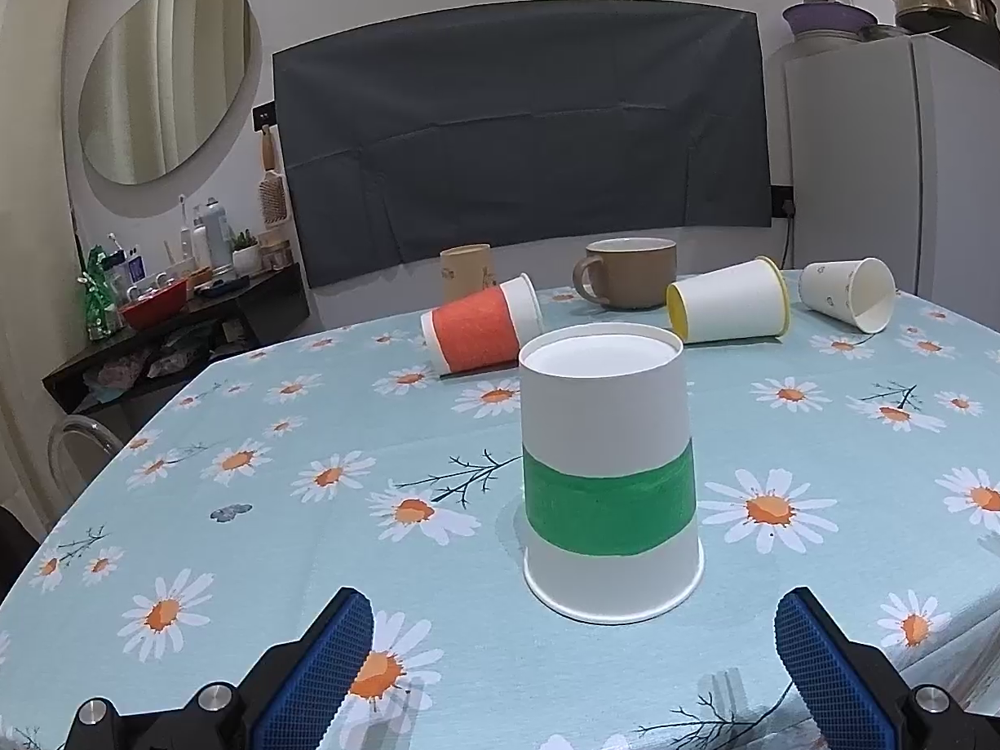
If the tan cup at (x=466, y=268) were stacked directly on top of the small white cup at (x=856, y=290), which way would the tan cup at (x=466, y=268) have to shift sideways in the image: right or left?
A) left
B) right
B
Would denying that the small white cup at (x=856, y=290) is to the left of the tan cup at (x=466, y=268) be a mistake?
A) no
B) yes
A
